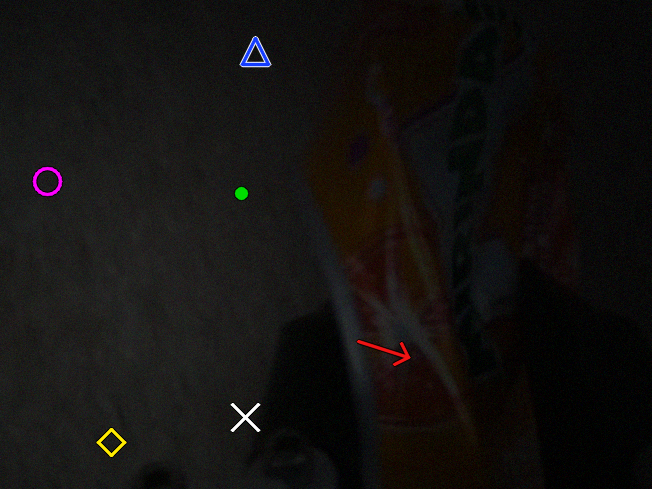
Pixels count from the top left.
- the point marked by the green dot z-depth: 16.6 centimeters
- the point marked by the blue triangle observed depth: 17.3 centimeters
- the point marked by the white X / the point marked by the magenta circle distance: 6.6 centimeters
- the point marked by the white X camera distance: 15.5 centimeters
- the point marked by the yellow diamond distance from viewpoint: 15.4 centimeters
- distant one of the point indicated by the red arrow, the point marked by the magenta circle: the point marked by the magenta circle
